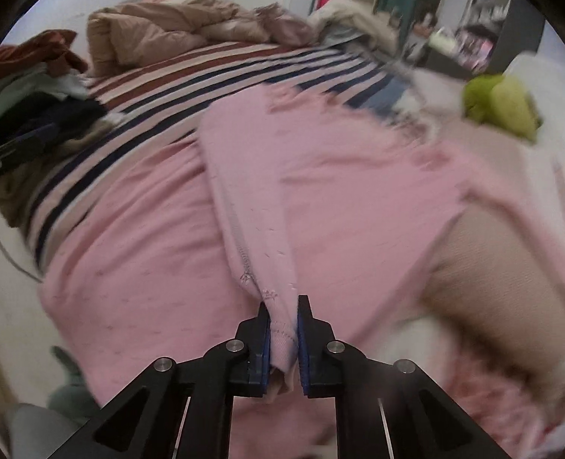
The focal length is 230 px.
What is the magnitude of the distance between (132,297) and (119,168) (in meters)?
0.176

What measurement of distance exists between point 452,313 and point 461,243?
6.4 cm

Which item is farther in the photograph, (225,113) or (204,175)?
(225,113)

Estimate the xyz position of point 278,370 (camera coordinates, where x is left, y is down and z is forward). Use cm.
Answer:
(0.2, 5.6, 8.0)

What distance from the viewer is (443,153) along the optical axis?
0.864ft

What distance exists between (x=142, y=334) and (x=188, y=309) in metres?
0.042

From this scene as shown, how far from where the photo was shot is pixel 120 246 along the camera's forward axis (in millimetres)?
167

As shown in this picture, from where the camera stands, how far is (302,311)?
3.83 inches

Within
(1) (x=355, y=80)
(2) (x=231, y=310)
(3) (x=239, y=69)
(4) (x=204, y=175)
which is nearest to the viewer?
(2) (x=231, y=310)

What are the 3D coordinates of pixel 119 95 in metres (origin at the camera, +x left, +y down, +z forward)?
(0.365, -0.312, 0.358)

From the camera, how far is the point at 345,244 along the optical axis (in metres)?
0.194

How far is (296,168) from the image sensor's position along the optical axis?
0.249m

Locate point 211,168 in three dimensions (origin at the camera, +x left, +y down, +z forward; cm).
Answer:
(6.9, -6.0, 21.4)

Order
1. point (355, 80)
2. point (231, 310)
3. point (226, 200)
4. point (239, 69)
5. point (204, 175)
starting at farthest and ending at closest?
point (355, 80)
point (239, 69)
point (204, 175)
point (226, 200)
point (231, 310)

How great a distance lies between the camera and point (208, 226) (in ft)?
0.642

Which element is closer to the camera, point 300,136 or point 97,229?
point 97,229

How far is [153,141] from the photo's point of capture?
26.7 cm

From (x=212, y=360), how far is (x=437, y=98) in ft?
2.988

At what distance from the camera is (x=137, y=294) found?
0.491 ft

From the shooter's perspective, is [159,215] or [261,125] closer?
[159,215]

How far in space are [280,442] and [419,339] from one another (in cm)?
13.9

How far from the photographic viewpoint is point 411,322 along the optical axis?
0.528 feet

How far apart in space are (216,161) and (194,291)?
0.426ft
